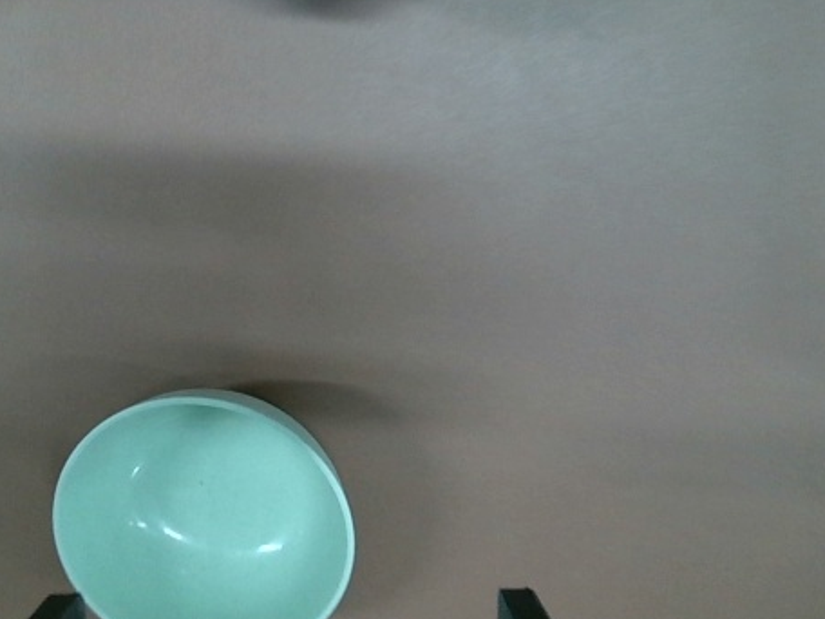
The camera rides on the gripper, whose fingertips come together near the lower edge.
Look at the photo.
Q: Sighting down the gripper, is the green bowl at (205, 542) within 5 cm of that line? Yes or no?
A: No.
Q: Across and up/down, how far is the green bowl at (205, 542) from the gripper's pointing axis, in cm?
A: left by 5.8, down by 6.6
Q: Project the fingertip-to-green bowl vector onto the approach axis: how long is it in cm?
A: 19.6
